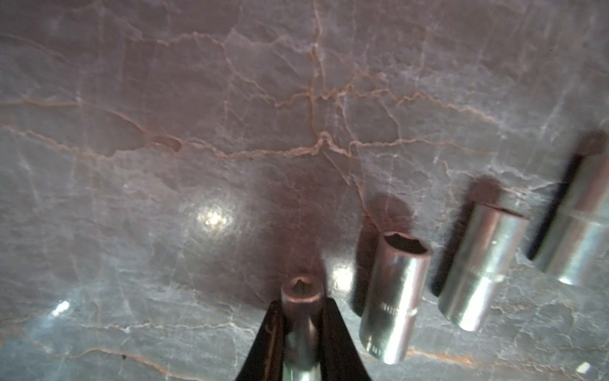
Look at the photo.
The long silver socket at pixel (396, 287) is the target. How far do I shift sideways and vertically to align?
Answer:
It needs 1.4 inches right and 0.8 inches up.
